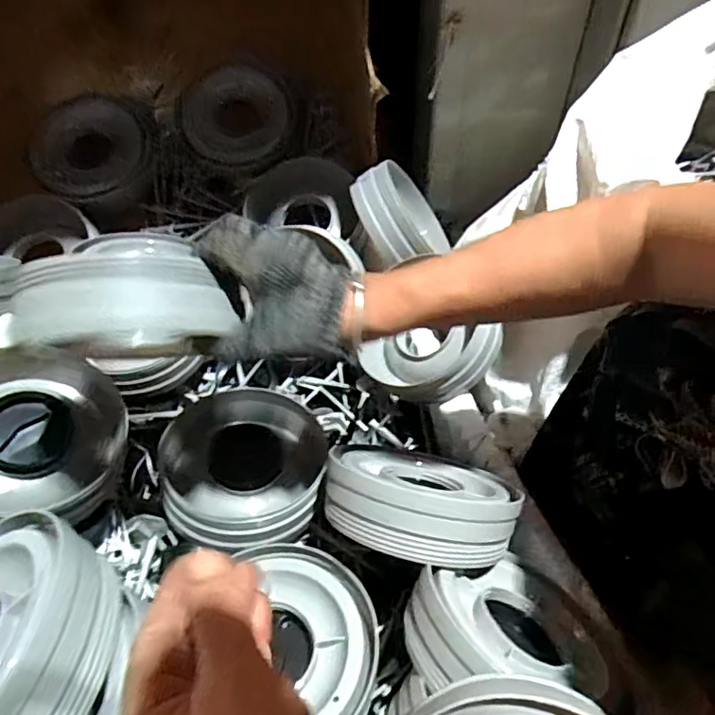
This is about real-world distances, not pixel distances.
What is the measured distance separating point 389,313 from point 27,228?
0.59m

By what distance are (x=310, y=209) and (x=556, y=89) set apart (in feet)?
1.76

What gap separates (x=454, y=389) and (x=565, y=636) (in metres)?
0.25

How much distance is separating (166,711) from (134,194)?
702mm

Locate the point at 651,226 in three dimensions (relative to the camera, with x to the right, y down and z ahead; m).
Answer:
(0.168, -0.075, 0.323)

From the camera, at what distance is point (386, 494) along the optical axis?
15.99 inches

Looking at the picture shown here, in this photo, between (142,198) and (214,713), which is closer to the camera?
(214,713)

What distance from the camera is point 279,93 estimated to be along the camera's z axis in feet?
2.61

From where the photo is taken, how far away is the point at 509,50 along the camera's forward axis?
0.93 meters

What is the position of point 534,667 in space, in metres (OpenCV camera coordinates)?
(0.114, 0.199, 0.362)

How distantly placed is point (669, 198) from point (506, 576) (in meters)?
0.31

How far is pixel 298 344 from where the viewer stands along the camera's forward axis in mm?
374

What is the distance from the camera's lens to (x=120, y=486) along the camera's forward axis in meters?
0.54

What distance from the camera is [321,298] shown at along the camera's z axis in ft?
1.22

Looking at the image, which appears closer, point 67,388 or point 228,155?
point 67,388

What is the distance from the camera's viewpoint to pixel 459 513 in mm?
400

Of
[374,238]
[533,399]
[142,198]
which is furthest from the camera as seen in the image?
[142,198]

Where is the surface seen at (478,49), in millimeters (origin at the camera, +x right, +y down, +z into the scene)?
(197, -503, 922)

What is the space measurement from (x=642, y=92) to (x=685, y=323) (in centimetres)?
31.1

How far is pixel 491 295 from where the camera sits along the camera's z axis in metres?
0.37

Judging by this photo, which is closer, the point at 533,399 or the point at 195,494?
the point at 195,494

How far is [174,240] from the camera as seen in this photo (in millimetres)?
729

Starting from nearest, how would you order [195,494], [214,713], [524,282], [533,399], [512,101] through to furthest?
[214,713] → [524,282] → [195,494] → [533,399] → [512,101]
